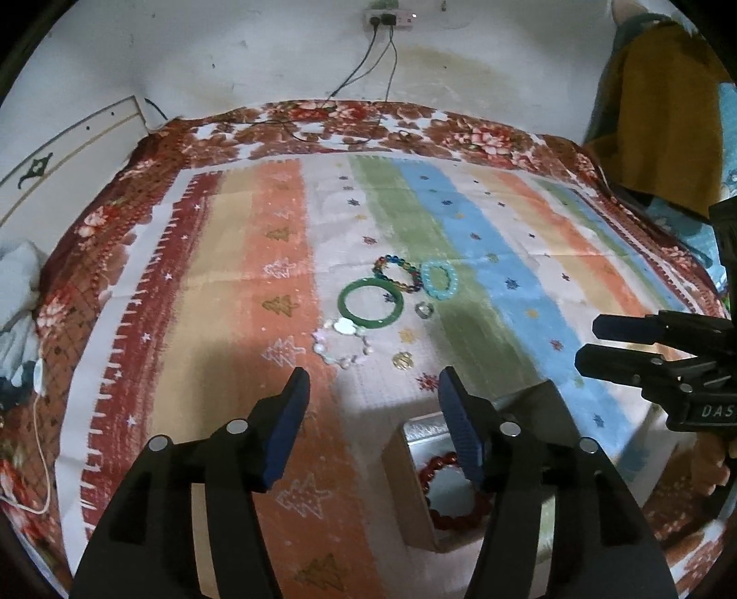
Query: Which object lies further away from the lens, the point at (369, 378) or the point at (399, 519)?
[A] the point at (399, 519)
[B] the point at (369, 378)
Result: B
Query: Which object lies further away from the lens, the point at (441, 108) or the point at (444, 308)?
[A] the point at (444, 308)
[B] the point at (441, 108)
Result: B
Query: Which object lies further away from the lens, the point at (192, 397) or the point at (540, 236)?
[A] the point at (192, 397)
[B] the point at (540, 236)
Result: B
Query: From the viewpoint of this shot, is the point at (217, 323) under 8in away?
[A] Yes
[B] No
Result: B
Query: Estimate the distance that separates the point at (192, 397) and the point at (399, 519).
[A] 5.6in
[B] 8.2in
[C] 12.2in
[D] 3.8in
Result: B
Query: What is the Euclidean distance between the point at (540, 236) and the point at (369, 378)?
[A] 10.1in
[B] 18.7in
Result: B
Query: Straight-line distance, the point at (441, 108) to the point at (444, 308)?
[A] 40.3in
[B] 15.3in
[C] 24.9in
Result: A
